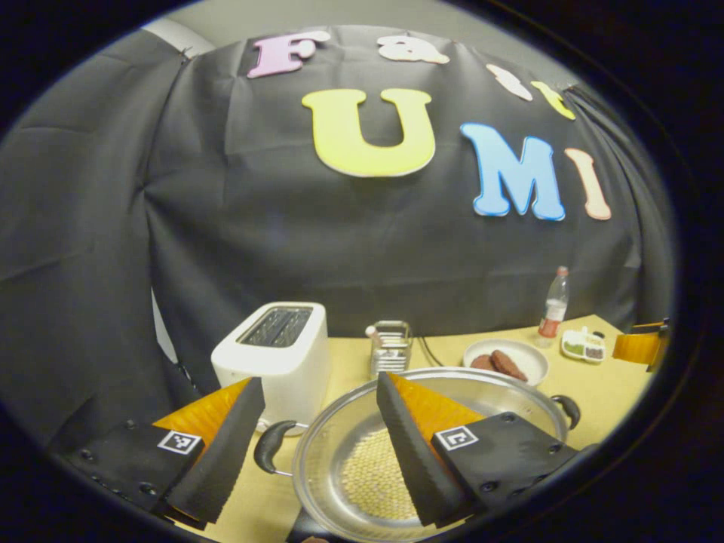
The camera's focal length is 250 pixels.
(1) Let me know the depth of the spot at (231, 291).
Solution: 56.9 centimeters.
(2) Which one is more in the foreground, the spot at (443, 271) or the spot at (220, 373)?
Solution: The spot at (220, 373).
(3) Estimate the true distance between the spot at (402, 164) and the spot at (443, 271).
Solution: 31.9 centimeters.
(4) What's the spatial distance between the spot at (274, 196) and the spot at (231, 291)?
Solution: 30.6 centimeters.
